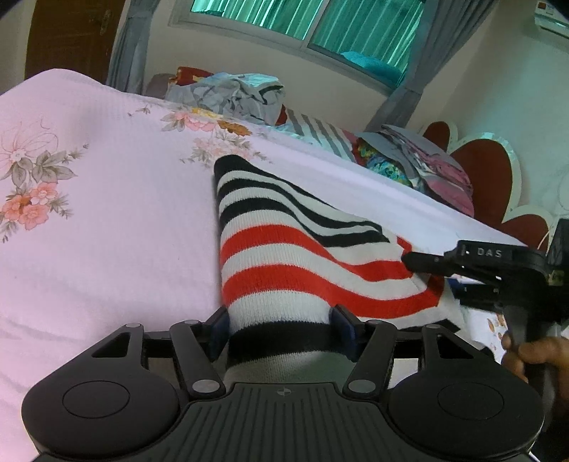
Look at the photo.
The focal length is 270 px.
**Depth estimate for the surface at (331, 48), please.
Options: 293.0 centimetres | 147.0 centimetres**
147.0 centimetres

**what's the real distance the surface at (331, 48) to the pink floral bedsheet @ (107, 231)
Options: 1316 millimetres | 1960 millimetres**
1960 millimetres

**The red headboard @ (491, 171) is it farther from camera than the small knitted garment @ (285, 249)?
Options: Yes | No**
Yes

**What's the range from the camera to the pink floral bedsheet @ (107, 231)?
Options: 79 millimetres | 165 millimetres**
165 millimetres

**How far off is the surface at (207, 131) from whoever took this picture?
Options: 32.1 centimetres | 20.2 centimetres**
32.1 centimetres

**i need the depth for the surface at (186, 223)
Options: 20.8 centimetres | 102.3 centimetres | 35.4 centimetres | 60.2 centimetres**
20.8 centimetres

